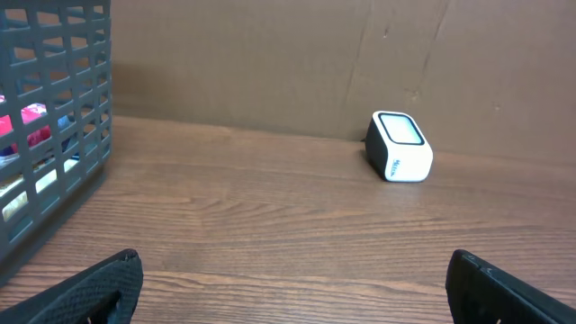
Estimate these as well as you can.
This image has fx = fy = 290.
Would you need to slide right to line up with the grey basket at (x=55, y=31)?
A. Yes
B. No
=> B
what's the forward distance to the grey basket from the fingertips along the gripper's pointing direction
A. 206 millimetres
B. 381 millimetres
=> A
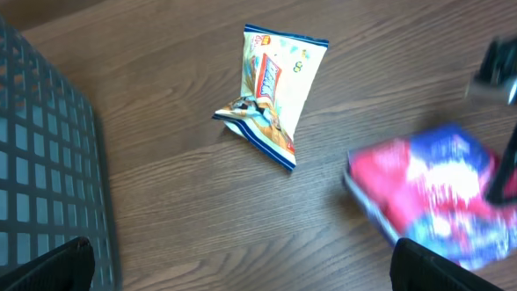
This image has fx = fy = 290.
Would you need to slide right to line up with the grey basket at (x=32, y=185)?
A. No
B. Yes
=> A
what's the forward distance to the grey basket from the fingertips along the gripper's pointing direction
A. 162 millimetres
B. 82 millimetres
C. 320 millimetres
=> A
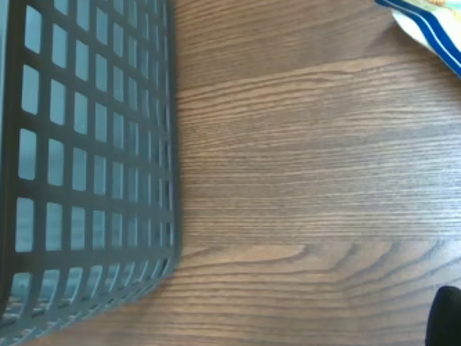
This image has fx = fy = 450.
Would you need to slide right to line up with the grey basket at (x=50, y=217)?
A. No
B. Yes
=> A
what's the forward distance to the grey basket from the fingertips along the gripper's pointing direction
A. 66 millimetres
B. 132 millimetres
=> B
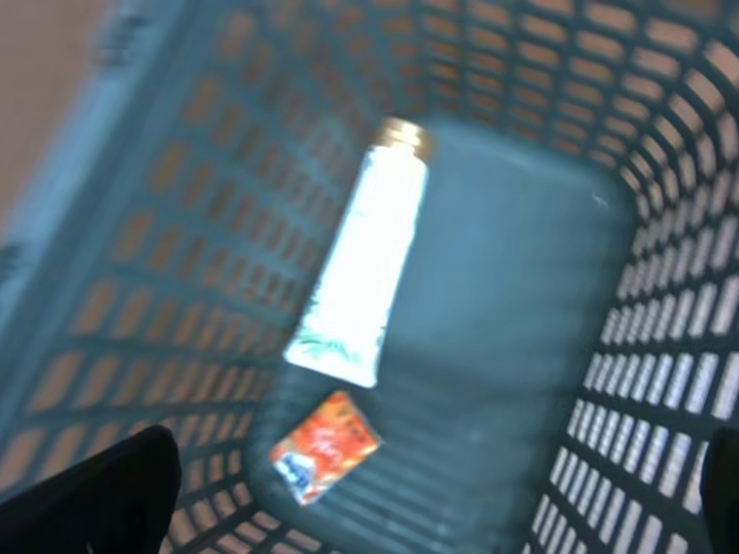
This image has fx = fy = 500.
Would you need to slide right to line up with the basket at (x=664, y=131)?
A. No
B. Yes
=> B
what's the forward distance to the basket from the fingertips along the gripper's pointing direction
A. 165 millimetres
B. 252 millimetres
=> B
